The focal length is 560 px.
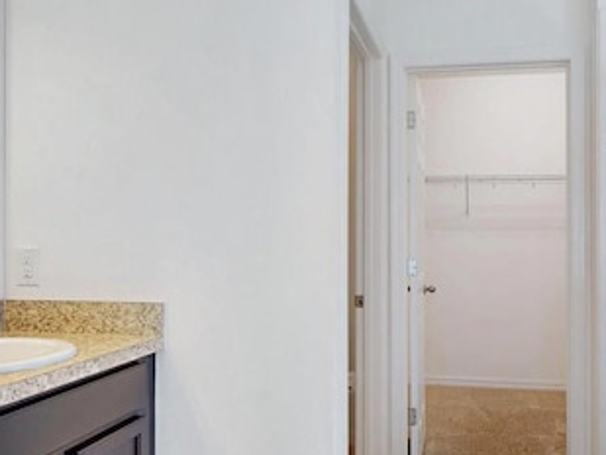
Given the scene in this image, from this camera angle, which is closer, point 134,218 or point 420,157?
point 134,218

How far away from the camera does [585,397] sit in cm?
238

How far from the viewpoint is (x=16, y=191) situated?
193cm

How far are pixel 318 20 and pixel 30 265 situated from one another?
1194 millimetres

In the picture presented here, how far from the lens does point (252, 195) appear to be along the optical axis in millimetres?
1701

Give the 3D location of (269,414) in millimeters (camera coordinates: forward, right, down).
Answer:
(1659, -90, 554)

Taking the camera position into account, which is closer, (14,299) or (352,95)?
(14,299)

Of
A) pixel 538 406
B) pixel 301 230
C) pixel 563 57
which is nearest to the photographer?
pixel 301 230

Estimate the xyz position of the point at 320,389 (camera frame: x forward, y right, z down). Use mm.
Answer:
(1614, 59, 470)

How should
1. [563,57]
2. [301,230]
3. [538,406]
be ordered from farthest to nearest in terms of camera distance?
[538,406]
[563,57]
[301,230]

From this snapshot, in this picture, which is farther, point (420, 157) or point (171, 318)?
point (420, 157)

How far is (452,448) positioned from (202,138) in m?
2.38

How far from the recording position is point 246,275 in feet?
5.57

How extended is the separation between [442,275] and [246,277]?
3.12 m

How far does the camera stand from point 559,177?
4.24 metres

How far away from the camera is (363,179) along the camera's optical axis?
2.57 metres

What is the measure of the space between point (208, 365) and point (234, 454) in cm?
27

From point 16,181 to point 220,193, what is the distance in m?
0.70

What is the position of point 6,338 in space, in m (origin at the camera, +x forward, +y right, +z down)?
(1.72, -0.84, 0.32)

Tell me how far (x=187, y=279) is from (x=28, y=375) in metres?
0.56

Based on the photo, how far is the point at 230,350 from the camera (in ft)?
5.58

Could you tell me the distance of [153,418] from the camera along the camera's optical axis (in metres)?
1.75

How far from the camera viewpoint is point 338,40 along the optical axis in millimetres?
1691
